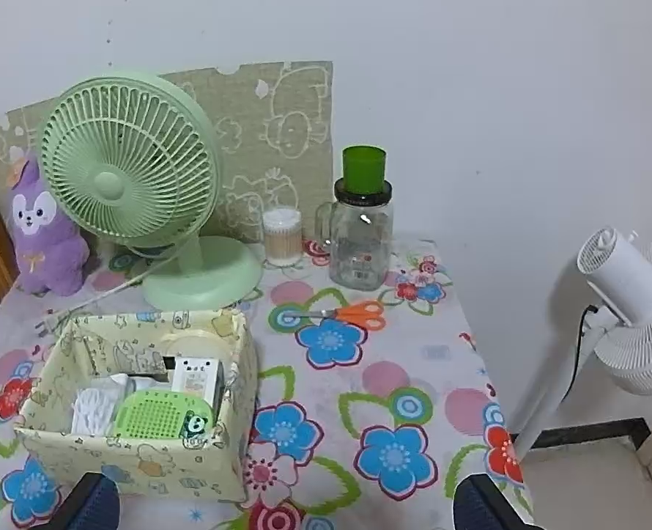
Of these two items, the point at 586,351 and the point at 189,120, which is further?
the point at 586,351

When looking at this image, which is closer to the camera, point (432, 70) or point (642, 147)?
point (432, 70)

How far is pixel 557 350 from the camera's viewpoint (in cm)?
91.7

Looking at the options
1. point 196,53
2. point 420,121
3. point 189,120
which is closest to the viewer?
point 189,120

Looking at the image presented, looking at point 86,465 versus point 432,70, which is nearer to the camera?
point 86,465

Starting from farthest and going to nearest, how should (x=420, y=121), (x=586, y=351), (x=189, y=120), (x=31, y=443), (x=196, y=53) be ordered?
(x=586, y=351), (x=420, y=121), (x=196, y=53), (x=189, y=120), (x=31, y=443)

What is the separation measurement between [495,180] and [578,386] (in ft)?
2.33

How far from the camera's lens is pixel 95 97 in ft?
1.25

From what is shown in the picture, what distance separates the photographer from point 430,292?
0.61 m

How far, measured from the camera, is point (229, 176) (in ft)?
2.18

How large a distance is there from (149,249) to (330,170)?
317 mm

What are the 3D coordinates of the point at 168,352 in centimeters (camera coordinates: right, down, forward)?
(-15.7, 8.5, 42.6)

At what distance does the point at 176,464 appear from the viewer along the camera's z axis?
0.31 meters

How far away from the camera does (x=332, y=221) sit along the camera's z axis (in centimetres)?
58.0

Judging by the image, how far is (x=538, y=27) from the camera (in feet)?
1.81

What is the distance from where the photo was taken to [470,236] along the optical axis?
29.47 inches

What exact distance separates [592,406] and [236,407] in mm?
1185

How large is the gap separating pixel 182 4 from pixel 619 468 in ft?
5.23

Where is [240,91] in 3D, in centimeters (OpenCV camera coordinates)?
(-11.2, -24.8, 59.4)

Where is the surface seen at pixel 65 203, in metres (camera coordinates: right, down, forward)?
(-0.289, -0.082, 0.448)

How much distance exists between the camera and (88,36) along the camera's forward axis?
0.51m

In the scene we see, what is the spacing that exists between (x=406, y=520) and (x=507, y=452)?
5.20 inches

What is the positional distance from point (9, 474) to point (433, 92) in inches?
28.55
